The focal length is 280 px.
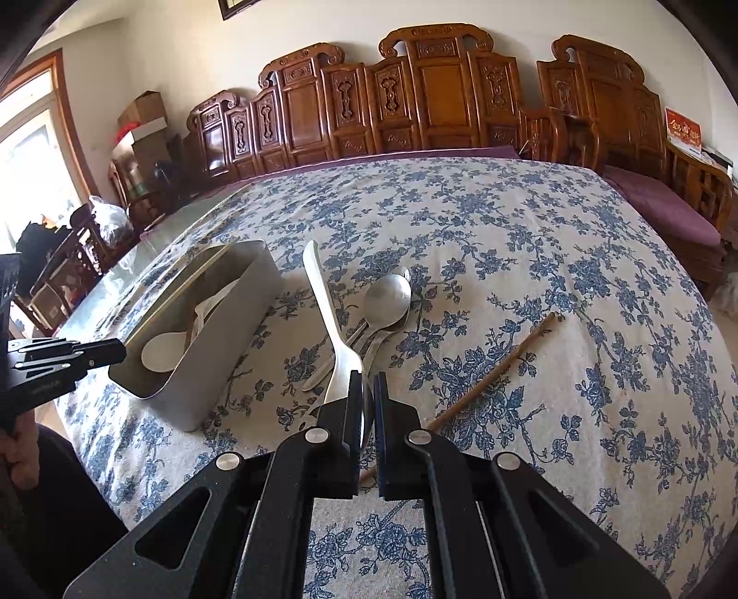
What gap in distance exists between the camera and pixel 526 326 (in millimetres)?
206

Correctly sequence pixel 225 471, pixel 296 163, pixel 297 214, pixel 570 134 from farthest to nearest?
pixel 296 163, pixel 570 134, pixel 297 214, pixel 225 471

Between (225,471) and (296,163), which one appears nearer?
(225,471)

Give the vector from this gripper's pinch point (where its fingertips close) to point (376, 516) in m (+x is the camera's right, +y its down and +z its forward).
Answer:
(0.004, 0.080, 0.002)

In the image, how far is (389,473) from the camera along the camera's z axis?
68mm

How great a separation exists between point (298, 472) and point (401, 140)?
1358 millimetres

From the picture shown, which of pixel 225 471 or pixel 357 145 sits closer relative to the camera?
pixel 225 471

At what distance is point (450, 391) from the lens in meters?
0.183

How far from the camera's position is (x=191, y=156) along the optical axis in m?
1.520

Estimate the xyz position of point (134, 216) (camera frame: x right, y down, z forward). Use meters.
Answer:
(-1.495, -0.609, 1.288)

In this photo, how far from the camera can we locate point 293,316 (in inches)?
10.70

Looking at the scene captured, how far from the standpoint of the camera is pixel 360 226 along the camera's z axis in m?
0.380

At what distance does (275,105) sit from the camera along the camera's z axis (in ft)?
3.920

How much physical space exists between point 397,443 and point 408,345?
5.64 inches

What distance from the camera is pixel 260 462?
7.2cm

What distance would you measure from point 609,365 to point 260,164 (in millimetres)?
1744

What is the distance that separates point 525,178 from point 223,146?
1.756 m

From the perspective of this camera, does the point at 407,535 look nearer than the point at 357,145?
Yes

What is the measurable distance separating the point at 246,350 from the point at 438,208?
31.4 cm

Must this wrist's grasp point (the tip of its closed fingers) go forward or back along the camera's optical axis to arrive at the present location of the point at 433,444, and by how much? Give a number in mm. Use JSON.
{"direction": "back", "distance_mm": 53}

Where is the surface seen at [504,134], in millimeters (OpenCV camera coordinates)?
(596, -766, 953)

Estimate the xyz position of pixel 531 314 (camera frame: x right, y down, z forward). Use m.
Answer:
(0.140, 0.003, 0.213)

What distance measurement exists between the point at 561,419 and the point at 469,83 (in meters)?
1.325

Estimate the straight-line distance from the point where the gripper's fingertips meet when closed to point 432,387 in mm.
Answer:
75

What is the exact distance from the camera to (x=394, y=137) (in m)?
1.131

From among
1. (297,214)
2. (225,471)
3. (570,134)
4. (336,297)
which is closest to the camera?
(225,471)

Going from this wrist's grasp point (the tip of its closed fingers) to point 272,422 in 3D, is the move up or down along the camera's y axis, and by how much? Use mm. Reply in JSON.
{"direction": "down", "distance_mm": 46}
